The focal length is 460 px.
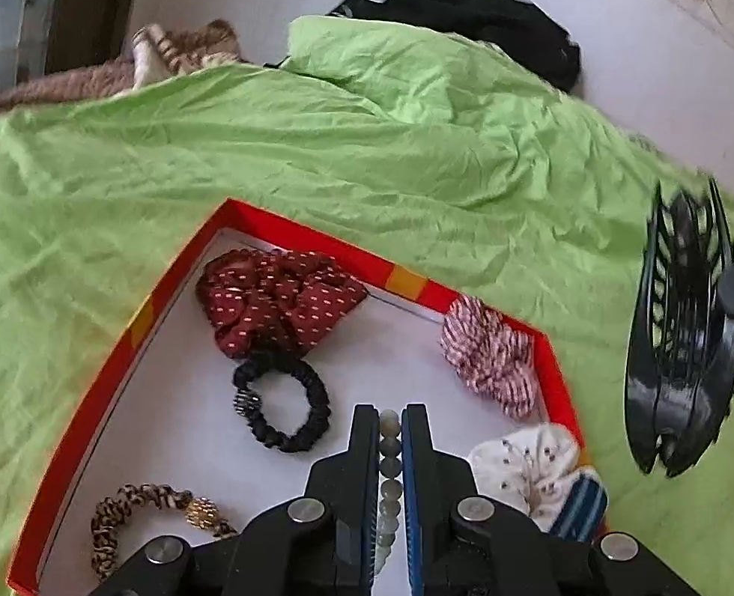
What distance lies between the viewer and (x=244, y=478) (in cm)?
18.7

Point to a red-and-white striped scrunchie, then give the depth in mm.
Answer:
(488,356), 289 mm

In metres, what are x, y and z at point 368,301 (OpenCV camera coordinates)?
(0.001, 0.002, 0.323)

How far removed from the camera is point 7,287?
19.6 cm

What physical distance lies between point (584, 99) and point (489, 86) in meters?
0.34

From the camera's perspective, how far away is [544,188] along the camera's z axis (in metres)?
0.57

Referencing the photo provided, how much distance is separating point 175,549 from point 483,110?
65.0 cm

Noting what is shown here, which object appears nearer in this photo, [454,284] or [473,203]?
[454,284]

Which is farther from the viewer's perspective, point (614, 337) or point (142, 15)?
point (142, 15)

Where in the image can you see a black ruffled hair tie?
[283,401]

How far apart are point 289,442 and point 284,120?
1.281ft

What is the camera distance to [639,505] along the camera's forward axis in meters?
0.27

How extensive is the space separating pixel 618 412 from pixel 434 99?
0.46 metres

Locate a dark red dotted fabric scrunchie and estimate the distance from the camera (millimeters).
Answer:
(275, 301), 251 millimeters

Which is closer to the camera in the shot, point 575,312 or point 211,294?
point 211,294

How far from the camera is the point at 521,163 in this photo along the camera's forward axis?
0.58m

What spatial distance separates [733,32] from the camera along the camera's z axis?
60.2cm

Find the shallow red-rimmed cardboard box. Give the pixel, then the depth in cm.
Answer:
[96, 398], 16.6 cm

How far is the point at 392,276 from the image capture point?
12.94 inches

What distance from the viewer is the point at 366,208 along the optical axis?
17.03 inches

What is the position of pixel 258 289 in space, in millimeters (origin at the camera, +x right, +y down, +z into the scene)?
(-61, -5, 256)

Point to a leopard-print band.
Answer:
(133, 522)
